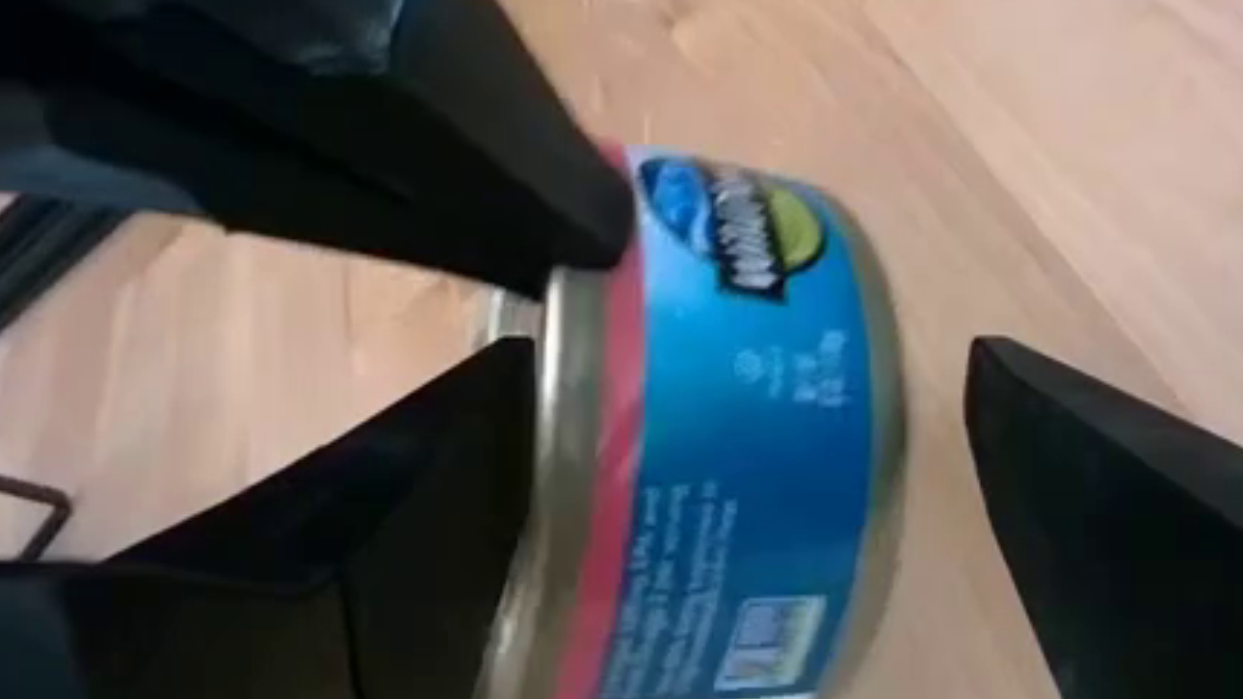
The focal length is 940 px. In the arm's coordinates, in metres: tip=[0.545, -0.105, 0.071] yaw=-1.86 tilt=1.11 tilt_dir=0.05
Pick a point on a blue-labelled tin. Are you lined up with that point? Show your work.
Blue-labelled tin: at (738, 402)
Where the gripper would land, going straight down: (762, 374)
Offset right in the picture ≈ 0.004 m
Offset up in the picture ≈ -0.008 m
Picture right, in the arm's axes = (cos(yaw), sin(yaw)) = (cos(-1.86), sin(-1.86)) = (-0.285, -0.958)
Picture up, in the arm's axes = (-sin(yaw), cos(yaw)) = (0.958, -0.285)
Move = offset right × picture right + offset up × picture up = 0.004 × (-0.285, -0.958) + (-0.008) × (0.958, -0.285) = (-0.009, -0.002) m
Goal = tip + move = (0.545, -0.105) + (-0.009, -0.002) = (0.536, -0.107) m
Length of the move = √((-0.009)² + (-0.002)²) = 0.009 m
Lined up (within 0.02 m)? 0.009 < 0.02, so yes
